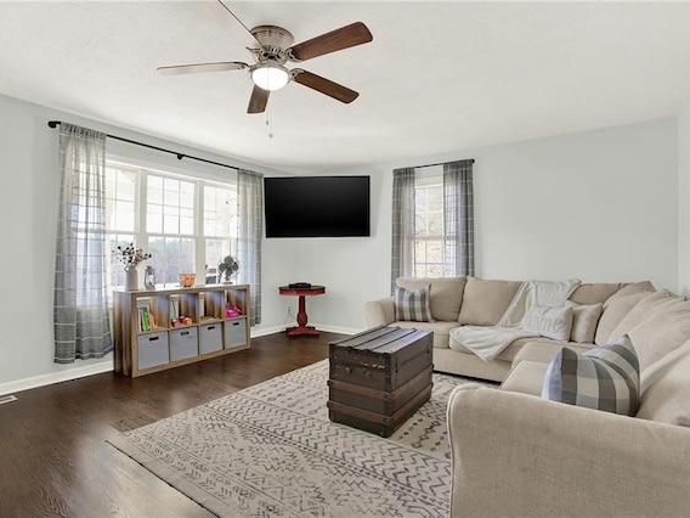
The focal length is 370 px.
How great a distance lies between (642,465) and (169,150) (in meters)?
4.61

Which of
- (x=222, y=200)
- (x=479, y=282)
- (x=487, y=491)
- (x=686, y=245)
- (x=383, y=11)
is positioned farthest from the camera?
(x=222, y=200)

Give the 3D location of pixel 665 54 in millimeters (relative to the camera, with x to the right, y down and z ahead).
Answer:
(2026, -1297, 2442)

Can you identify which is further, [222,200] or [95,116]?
[222,200]

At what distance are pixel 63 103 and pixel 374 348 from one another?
132 inches

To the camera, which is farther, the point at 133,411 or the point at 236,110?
the point at 236,110

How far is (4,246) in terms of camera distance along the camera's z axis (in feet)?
9.94

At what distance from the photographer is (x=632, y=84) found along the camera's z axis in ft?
9.47

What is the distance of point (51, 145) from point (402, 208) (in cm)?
383

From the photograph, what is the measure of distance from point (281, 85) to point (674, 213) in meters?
3.74

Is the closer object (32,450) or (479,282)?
(32,450)

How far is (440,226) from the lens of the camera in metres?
4.90

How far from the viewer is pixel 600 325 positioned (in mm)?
3072

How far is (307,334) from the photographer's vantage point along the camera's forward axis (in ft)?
17.5

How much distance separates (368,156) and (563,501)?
4440 mm

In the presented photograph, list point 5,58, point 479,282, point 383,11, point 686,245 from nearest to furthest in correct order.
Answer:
point 383,11
point 5,58
point 686,245
point 479,282

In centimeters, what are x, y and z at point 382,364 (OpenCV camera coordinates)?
(23, 66, 236)

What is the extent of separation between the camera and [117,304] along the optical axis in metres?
3.65

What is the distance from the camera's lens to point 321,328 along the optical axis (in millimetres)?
5760

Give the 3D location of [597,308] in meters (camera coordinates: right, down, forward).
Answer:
(2.12, 0.42, 3.23)

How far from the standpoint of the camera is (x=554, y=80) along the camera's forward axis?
280 cm

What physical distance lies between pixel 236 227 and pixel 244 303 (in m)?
1.07

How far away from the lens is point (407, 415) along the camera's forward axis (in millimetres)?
2576
